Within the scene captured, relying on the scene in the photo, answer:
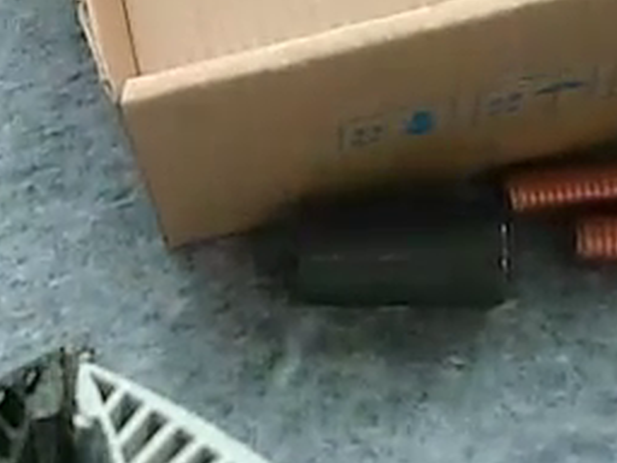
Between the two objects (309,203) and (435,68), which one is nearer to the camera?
(435,68)

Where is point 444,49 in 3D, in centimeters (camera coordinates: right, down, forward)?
(2.0, -2.7, 16.5)

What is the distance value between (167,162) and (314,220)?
0.096 feet

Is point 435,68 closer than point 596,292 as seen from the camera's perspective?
Yes

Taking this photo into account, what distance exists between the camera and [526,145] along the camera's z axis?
0.651 ft

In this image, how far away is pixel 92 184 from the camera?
8.31 inches

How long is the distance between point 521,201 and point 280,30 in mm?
60

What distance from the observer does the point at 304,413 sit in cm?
18.8

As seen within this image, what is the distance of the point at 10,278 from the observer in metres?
0.203

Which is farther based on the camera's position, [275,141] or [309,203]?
[309,203]

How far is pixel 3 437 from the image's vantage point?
113mm

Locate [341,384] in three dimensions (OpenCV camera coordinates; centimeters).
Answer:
(0.5, 2.6, 19.0)

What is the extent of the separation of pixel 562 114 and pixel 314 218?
44 mm

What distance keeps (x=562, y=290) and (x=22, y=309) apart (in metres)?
0.096

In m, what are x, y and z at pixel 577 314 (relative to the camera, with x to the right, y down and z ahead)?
(0.045, 0.014, 0.193)

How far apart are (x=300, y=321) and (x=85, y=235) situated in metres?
0.045

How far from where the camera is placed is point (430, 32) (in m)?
0.160

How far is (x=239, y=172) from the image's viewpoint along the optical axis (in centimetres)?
18.2

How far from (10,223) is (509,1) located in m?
0.103

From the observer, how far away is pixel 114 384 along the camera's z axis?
0.122 metres

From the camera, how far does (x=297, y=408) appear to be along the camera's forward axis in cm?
18.9
